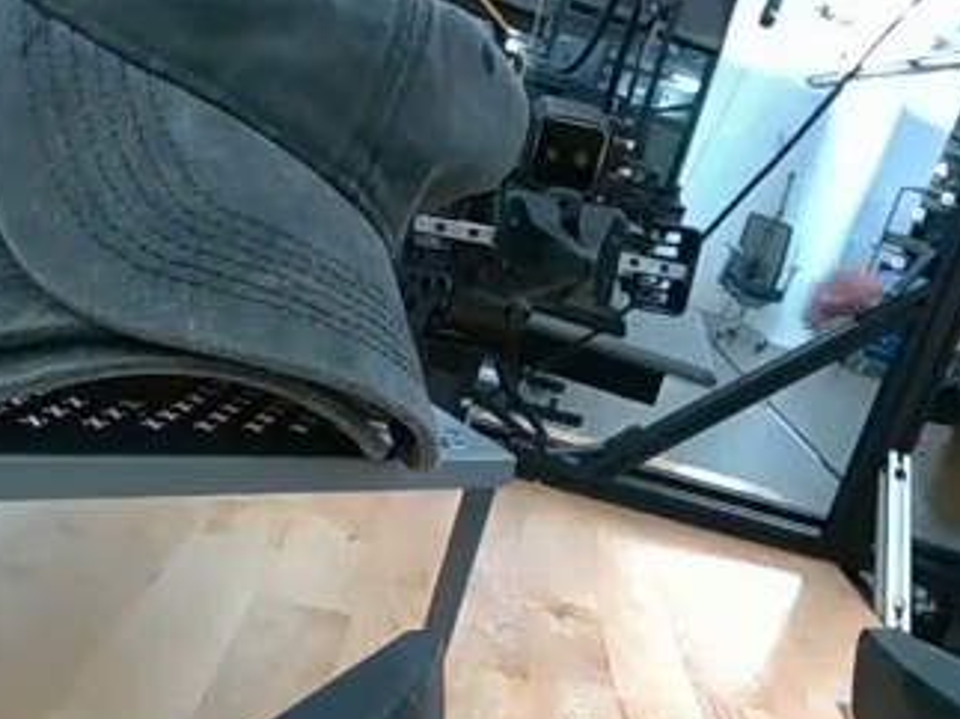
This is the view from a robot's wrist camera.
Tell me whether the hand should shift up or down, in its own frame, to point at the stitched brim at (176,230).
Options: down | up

up

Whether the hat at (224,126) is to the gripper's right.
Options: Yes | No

No

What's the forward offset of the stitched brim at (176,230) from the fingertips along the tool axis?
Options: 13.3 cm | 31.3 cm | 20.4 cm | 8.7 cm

13.3 cm

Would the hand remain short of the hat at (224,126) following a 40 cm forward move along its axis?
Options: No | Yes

No

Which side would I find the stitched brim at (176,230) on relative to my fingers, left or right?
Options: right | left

left

